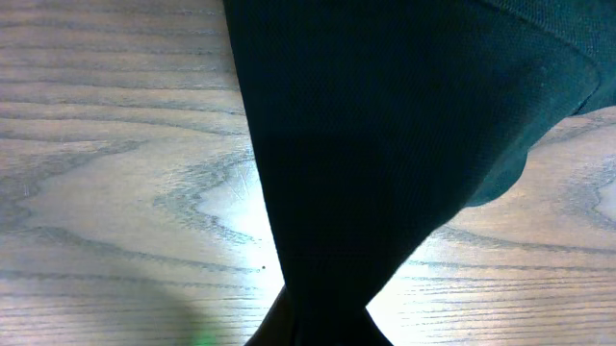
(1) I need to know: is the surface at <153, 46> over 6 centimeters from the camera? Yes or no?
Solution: Yes.
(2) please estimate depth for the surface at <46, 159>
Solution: 14.3 centimeters.
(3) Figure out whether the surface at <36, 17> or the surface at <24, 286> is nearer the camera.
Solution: The surface at <36, 17>.
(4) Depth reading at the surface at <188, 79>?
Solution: 13.1 centimeters.
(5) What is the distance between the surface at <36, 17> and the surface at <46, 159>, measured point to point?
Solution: 6.1 centimeters.
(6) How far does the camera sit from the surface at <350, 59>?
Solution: 13.1 centimeters.
